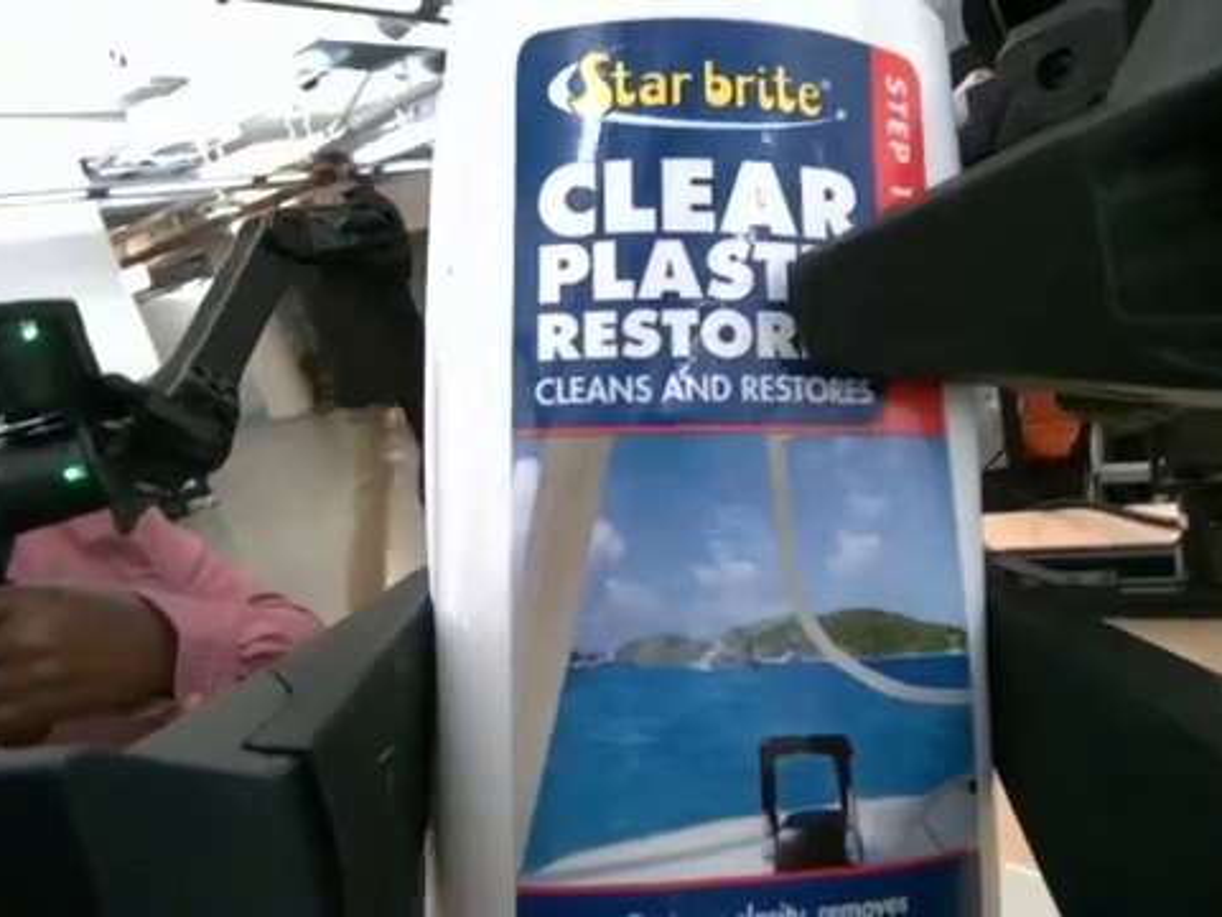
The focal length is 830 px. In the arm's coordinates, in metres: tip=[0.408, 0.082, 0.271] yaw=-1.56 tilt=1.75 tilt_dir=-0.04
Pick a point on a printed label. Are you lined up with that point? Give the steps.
Printed label: at (701, 383)
Spot straight below the gripper: (724, 607)
Offset right in the picture ≈ 0.003 m
Offset up in the picture ≈ -0.012 m, after correcting for the viewing angle (in raw pixels, the point is above the landing spot)
Picture right, in the arm's axes = (cos(yaw), sin(yaw)) = (cos(-1.56), sin(-1.56)) = (0.011, -1.000)
Picture up, in the arm's axes = (-sin(yaw), cos(yaw)) = (1.000, 0.011)
Move = offset right × picture right + offset up × picture up = 0.003 × (0.011, -1.000) + (-0.012) × (1.000, 0.011) = (-0.012, -0.003) m
Target = tip + move = (0.408, 0.082) + (-0.012, -0.003) = (0.396, 0.079) m
Distance to move = √((-0.012)² + (-0.003)²) = 0.012 m
Lined up (within 0.02 m)? 0.012 < 0.02, so yes
